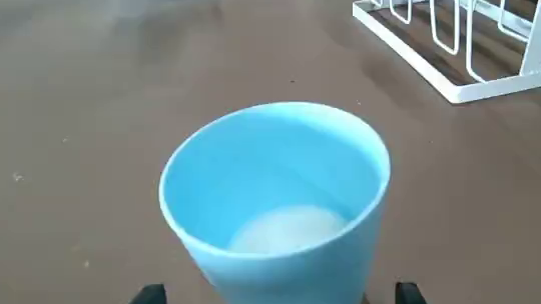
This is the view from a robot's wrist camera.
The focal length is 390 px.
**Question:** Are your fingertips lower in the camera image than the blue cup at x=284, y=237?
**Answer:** Yes

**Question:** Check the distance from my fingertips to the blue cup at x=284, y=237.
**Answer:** About 2.1 cm

